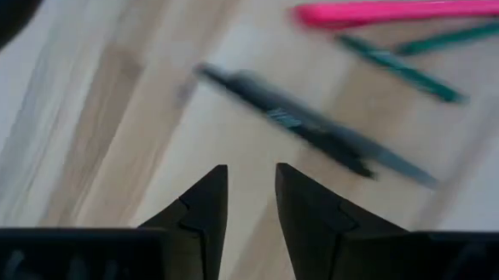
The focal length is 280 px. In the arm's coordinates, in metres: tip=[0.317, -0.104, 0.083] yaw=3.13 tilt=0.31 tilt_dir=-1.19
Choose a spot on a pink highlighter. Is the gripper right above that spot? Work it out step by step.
Pink highlighter: at (327, 15)
Where the gripper would land: (258, 147)
Gap right in the image ≈ 0.044 m
Gap up in the image ≈ 0.089 m
Image right, in the arm's axes = (cos(yaw), sin(yaw)) = (cos(3.13), sin(3.13)) = (-1.000, 0.012)
Image up, in the arm's axes = (-sin(yaw), cos(yaw)) = (-0.012, -1.000)
Move = gap right * image right + gap up * image up = 0.044 * (-1.000, 0.012) + 0.089 * (-0.012, -1.000) = (-0.045, -0.088) m
Goal = tip + move = (0.317, -0.104) + (-0.045, -0.088) = (0.272, -0.192) m
Distance to move = sqrt((-0.045)^2 + (-0.088)^2) = 0.099 m
Lined up (within 0.02 m)? 0.099 >= 0.02, so no
